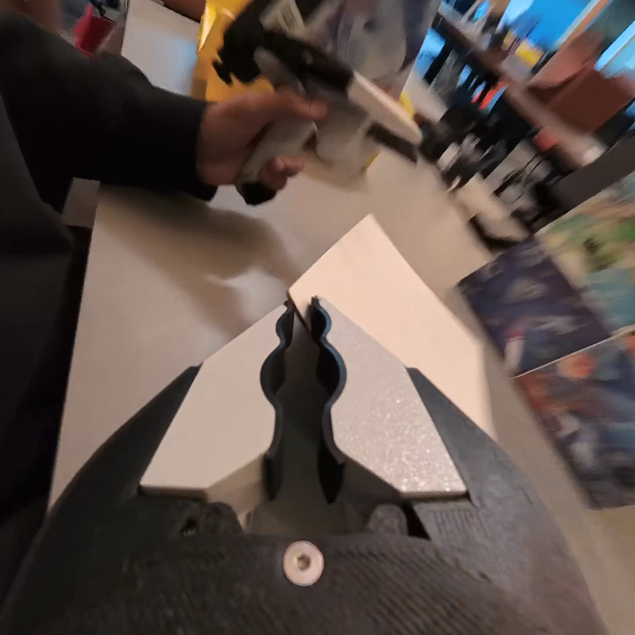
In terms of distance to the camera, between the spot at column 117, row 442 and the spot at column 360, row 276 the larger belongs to the spot at column 360, row 276.
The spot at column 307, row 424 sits 9.9 inches from the camera.
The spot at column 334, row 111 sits 10.3 inches from the camera.
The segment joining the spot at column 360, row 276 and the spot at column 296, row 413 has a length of 4.5 inches.
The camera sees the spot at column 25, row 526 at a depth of 6.1 inches.
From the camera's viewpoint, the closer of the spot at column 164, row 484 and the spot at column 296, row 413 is the spot at column 164, row 484.
